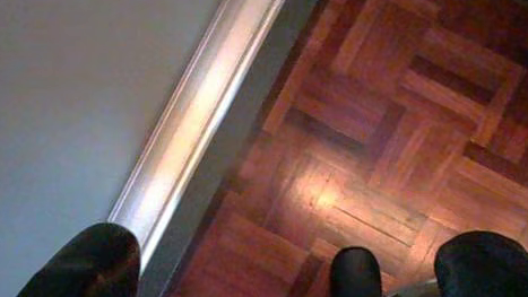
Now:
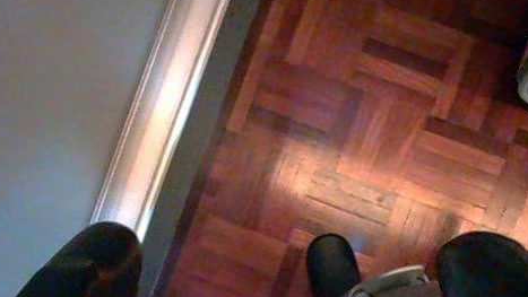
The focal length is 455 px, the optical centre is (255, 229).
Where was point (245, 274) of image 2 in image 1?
[262, 278]
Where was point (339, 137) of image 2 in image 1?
[375, 151]
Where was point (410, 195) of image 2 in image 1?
[439, 219]
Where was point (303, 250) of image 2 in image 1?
[324, 260]
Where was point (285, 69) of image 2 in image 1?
[329, 76]
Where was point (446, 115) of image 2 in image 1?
[485, 143]
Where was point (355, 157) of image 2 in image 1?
[388, 174]
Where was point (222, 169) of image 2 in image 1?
[252, 169]
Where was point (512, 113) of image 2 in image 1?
out of view
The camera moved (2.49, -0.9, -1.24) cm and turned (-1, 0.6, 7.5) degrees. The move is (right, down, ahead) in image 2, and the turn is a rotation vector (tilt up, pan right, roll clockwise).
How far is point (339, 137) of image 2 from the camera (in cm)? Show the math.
In image 1: (375, 151)
Lens distortion: small
Without the rotation = (375, 151) rotated by (1, -0.6, -7.5) degrees = (359, 128)
Parallax in x = 359 - 339 = 20 px
Pixels from centre = 359 - 255 = 104 px
Depth = (focal length × move right - pixels from centre × move ahead) / parallax = (455 × 2.49 - 104 × (-1.24)) / 20 = (1132.95 - (-128.96)) / 20 = 1261.91 / 20 = 63.1 cm
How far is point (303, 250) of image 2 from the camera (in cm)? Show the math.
In image 1: (324, 260)
Lens distortion: small
Without the rotation = (324, 260) rotated by (1, -0.6, -7.5) degrees = (322, 243)
Parallax in x = 322 - 303 = 19 px
Pixels from centre = 322 - 255 = 67 px
Depth = (focal length × move right - pixels from centre × move ahead) / parallax = (455 × 2.49 - 67 × (-1.24)) / 19 = (1132.95 - (-83.08)) / 19 = 1216.03 / 19 = 64.0 cm
